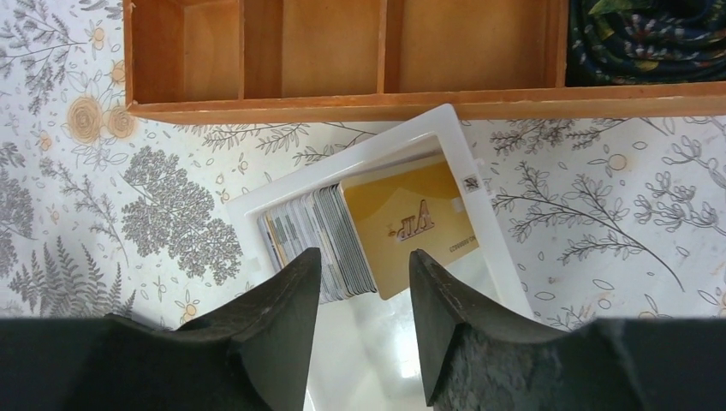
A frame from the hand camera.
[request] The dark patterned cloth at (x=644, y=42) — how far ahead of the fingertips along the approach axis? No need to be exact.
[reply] Approximately 7 cm.
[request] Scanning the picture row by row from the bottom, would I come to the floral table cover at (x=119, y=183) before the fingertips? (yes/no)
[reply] No.
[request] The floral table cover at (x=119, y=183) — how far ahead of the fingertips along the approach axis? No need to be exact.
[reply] Approximately 13 cm.
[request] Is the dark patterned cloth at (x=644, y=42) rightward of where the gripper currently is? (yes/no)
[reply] Yes
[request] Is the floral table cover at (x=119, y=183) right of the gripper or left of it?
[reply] Left, that's it.
